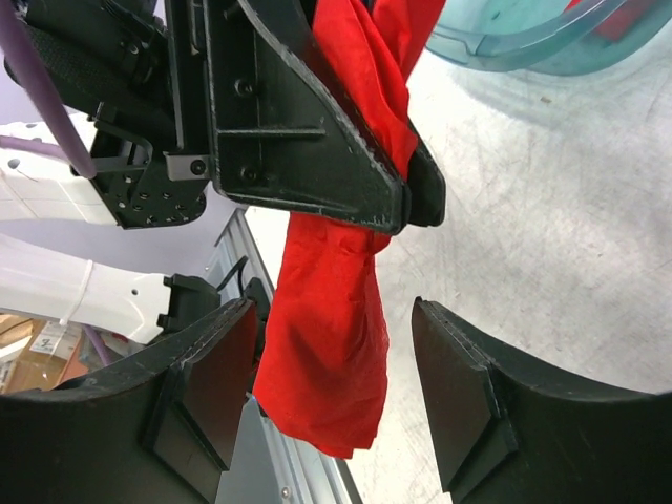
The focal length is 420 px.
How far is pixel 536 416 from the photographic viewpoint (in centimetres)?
6.1

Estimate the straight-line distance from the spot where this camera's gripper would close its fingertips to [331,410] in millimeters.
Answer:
40

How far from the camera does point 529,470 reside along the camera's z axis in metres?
0.06

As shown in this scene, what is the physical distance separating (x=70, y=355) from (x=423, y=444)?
75.3 cm

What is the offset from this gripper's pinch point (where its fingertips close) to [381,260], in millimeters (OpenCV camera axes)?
(51, -8, 272)

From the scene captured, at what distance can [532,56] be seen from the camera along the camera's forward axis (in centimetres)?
25.4

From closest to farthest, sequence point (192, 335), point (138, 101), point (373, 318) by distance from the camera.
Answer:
point (192, 335) → point (373, 318) → point (138, 101)

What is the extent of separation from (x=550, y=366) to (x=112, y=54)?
0.22 metres

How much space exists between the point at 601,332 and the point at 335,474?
261 millimetres

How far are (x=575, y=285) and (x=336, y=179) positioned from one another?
224 millimetres

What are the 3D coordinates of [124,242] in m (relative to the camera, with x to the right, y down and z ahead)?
(-0.365, -0.015, 0.716)

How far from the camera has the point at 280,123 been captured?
0.452ft

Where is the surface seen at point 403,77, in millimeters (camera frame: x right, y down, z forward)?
(19, -46, 109)

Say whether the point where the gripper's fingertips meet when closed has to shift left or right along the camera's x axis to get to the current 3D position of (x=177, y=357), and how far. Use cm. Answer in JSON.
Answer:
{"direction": "left", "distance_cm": 3.1}

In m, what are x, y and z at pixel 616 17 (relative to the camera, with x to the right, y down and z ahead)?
(0.176, -0.145, 0.254)

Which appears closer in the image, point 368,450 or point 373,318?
point 373,318

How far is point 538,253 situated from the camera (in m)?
0.29

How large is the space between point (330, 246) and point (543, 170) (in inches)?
9.87

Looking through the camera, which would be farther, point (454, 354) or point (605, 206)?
point (605, 206)

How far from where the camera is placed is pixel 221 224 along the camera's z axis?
77.2 cm

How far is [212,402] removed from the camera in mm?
102

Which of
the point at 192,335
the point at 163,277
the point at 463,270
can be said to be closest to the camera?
the point at 192,335

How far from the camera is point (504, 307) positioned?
303 mm

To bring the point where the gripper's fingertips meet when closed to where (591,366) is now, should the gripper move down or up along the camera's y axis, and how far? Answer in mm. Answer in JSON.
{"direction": "down", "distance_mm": 52}

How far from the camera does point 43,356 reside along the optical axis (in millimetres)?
774

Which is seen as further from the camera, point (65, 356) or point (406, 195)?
point (65, 356)

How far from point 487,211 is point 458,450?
0.889ft
